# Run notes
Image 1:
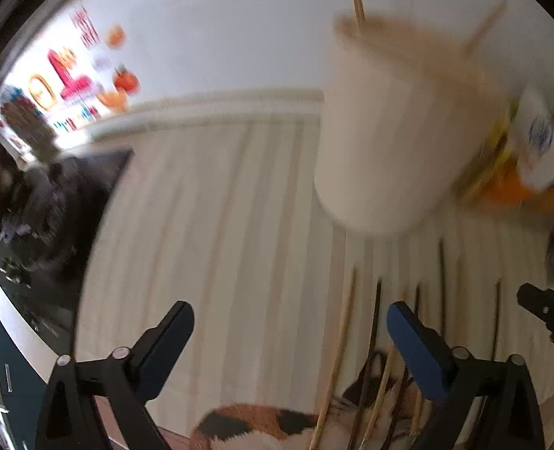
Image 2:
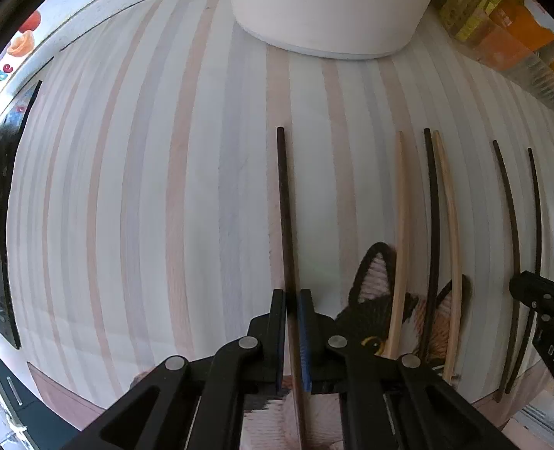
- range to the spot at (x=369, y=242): 120 mm
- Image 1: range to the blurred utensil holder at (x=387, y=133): 126 mm
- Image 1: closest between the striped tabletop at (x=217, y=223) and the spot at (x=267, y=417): the spot at (x=267, y=417)
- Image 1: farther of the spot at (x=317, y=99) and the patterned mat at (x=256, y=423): the spot at (x=317, y=99)
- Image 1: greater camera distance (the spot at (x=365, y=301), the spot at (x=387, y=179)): the spot at (x=365, y=301)
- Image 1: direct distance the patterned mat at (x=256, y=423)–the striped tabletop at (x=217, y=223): 230 mm
